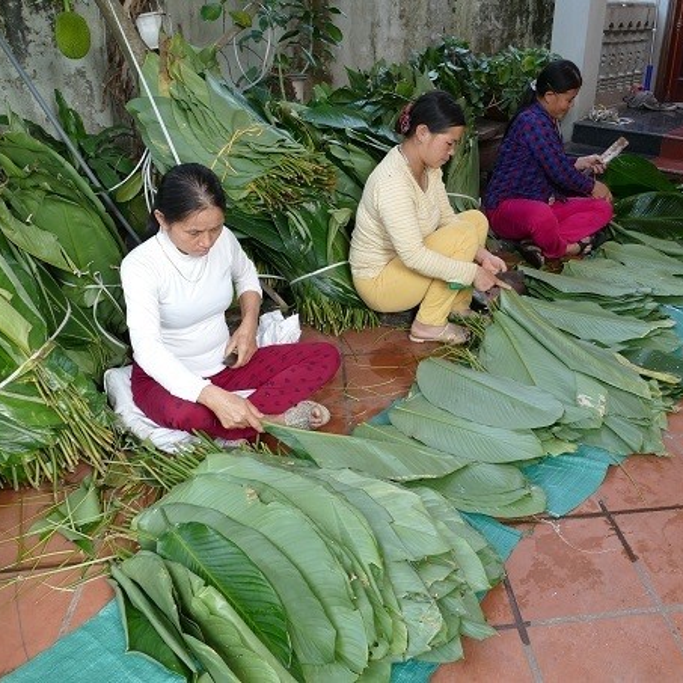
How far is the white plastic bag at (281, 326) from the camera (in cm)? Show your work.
Edge pixels: (257, 331), (301, 331)
Real span ≈ 16.1 cm
Apparent span = 301 − 257 = 44 px
Focal length ≈ 670 px
Depth = focal length × real span ÷ apparent span = 670 × 16.1 ÷ 44 = 245.2 cm
